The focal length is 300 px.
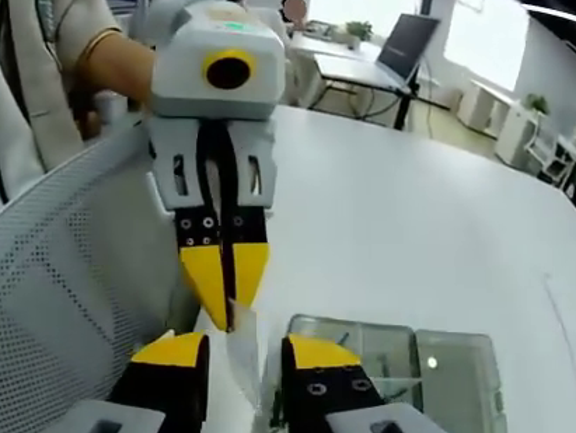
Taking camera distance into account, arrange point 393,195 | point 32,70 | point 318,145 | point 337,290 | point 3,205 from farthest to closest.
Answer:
1. point 318,145
2. point 393,195
3. point 337,290
4. point 32,70
5. point 3,205

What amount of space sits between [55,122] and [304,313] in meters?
0.307

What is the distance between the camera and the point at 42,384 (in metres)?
0.128

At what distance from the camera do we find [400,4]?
3327 millimetres

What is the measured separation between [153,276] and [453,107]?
16.799ft

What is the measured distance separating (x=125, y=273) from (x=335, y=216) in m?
0.290

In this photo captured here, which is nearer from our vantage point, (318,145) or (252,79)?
(252,79)

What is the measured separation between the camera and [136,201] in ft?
0.791

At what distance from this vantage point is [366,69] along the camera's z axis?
0.878 metres

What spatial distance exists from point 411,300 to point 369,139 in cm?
44.6

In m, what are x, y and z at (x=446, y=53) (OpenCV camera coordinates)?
(2.579, -2.453, 3.658)

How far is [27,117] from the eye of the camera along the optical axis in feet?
0.565

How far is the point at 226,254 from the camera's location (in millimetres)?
163

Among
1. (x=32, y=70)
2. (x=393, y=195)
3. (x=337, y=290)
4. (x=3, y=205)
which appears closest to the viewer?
(x=3, y=205)

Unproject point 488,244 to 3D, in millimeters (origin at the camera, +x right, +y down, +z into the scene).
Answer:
(359, 52, 439)

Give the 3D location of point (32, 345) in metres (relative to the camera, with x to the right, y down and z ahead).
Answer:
(-0.169, 0.093, 0.132)

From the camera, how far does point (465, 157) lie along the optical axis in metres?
0.733

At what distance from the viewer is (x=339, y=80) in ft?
2.408

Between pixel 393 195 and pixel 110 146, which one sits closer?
pixel 110 146

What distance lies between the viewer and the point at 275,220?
0.394m

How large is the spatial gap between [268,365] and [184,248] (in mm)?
157

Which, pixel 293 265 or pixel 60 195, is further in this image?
pixel 293 265

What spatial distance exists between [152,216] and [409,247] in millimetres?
336
